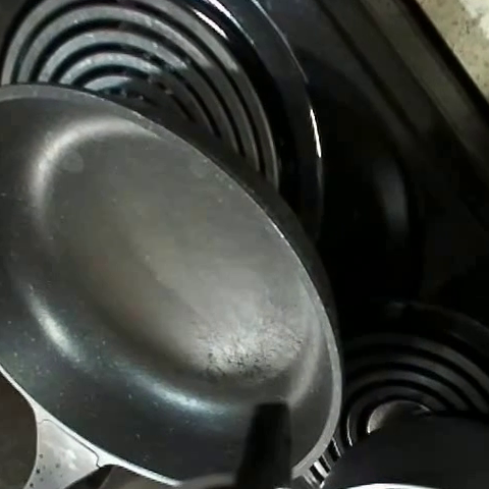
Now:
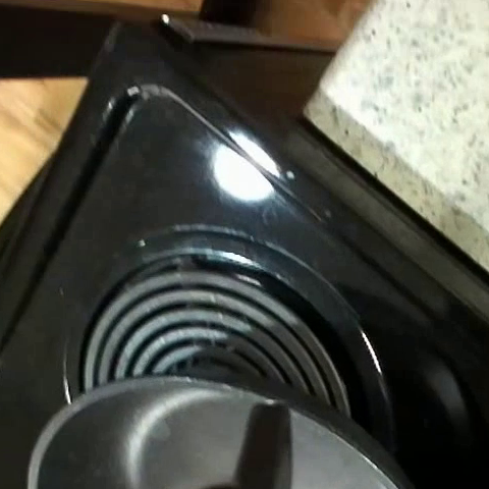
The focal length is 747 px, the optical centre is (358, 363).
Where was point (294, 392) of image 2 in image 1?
[223, 148]
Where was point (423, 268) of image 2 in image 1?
[385, 33]
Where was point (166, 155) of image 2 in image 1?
out of view
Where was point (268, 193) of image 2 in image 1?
out of view
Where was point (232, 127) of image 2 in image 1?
out of view
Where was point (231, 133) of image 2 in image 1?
out of view
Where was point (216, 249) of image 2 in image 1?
out of view
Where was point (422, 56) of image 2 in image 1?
out of view
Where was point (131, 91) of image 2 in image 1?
out of view
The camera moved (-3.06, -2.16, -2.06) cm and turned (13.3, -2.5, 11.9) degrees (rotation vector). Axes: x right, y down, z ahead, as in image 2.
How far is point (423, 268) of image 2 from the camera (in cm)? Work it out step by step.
Same point in image 1: (385, 33)
Lens distortion: small
With the camera's turn undone = (385, 33) rotated by (-13.3, 2.5, -11.9) degrees = (368, 221)
Parallax in x = 368 − 423 = -55 px
Pixels from centre = 368 − 358 = 10 px
Depth = (focal length × move right − pixels from centre × move ahead) ÷ parallax = (747 × (-3.06) − 10 × (-2.06)) ÷ (-55) = (-2285.82 − (-20.6)) ÷ (-55) = -2265.22 ÷ (-55) = 41.2 cm
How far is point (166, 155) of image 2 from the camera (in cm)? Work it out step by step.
Same point in image 1: out of view, so can't triangulate
Depth ≈ 44.1 cm
